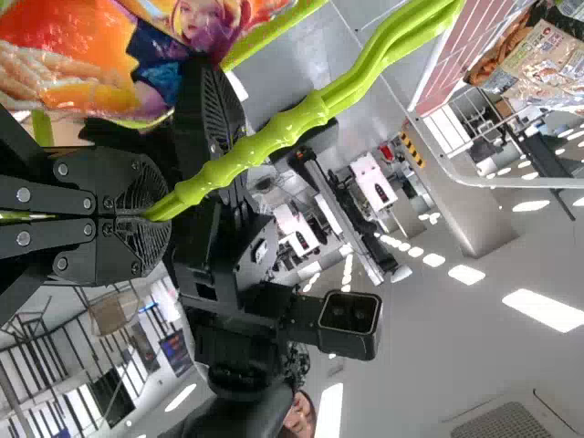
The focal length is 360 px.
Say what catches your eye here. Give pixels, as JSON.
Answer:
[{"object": "handle", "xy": [274, 141]}]

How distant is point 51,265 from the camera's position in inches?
5.16

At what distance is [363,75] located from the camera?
131 millimetres
